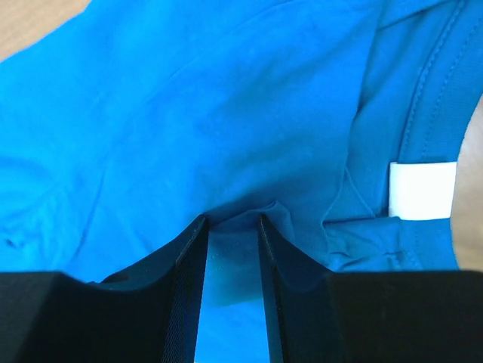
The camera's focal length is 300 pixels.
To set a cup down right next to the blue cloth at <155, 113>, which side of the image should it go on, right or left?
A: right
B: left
B
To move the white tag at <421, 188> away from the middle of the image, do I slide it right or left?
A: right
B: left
A
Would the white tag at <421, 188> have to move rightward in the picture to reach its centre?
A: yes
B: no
B
